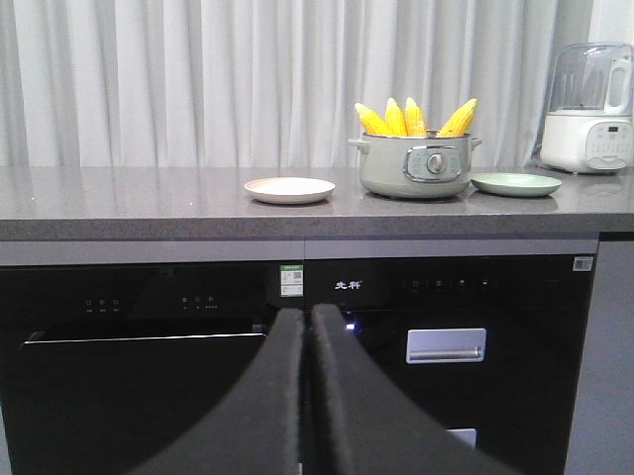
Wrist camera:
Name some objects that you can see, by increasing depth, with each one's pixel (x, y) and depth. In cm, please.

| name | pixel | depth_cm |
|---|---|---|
| silver cooking pot | [431, 166] | 98.1 |
| yellow corn cob | [459, 124] | 107.3 |
| yellow corn cob | [372, 123] | 108.6 |
| white plate | [285, 190] | 109.9 |
| yellow corn cob | [416, 126] | 114.8 |
| yellow corn cob | [394, 117] | 115.4 |
| white plate | [516, 185] | 116.9 |
| white blender | [587, 126] | 134.5 |

